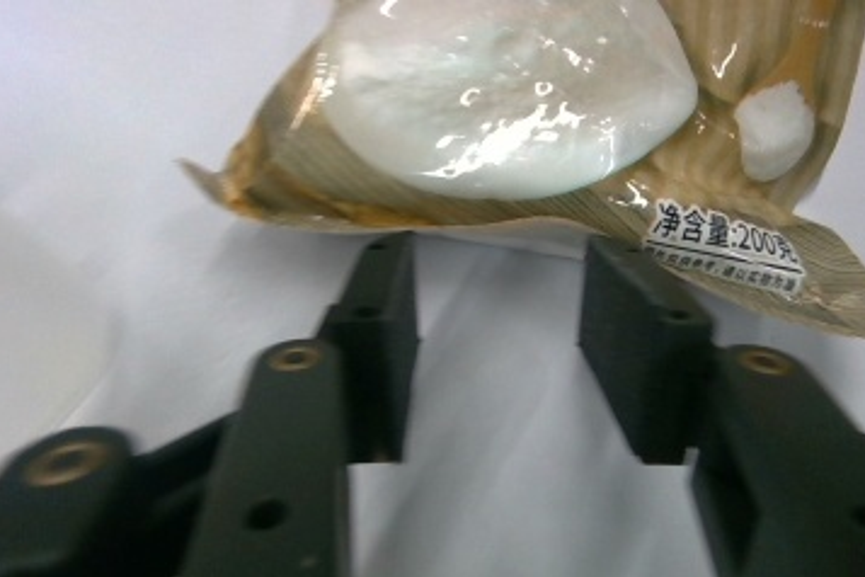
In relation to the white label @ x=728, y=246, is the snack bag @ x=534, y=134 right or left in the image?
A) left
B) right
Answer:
A
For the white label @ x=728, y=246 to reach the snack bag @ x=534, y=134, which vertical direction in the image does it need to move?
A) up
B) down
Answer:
A
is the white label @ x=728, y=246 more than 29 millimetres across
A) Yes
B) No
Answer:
B
